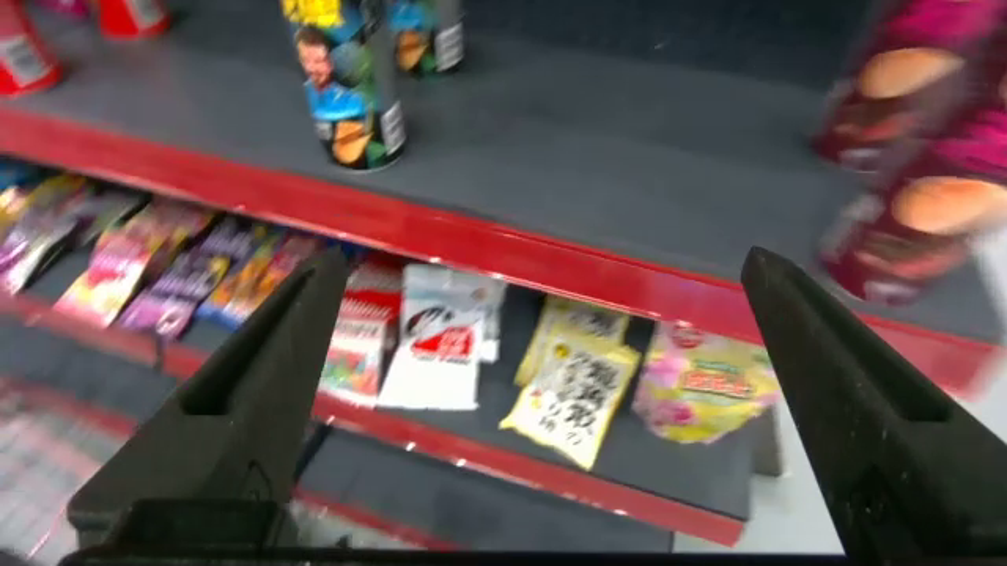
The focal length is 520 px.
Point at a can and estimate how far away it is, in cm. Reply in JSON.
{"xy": [340, 32], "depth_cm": 31.1}
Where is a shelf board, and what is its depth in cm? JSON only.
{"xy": [595, 178], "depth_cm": 40.7}
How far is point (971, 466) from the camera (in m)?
0.071
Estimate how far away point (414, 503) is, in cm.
105.5
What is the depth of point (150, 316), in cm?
80.9
